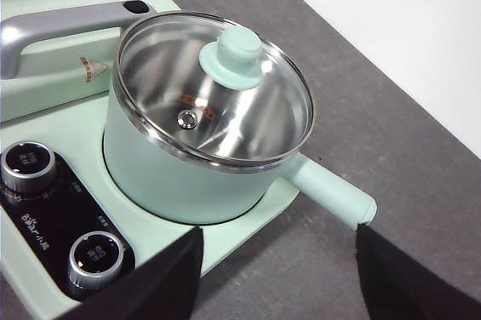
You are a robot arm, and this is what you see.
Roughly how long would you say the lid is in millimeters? 153 millimeters
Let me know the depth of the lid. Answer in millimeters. 323 millimeters
